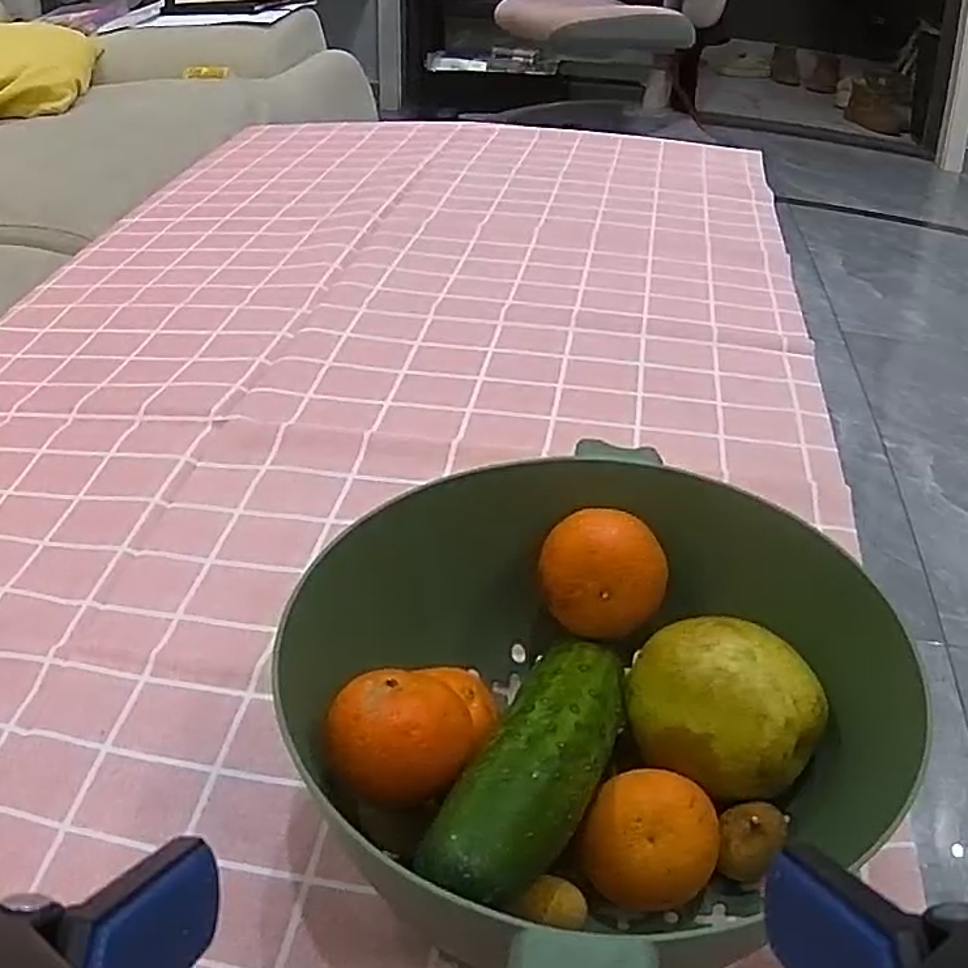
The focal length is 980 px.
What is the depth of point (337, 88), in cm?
148.1
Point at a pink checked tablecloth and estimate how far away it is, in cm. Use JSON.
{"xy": [247, 422], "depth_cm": 52.2}
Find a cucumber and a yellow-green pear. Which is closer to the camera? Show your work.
Cucumber: at (527, 772), depth ~ 27.0 cm
Yellow-green pear: at (725, 706), depth ~ 30.2 cm
Comparison: 27.0 < 30.2
Answer: cucumber
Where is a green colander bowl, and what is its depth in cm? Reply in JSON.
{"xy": [881, 683], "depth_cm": 29.9}
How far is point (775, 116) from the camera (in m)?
2.891
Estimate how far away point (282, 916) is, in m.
0.301
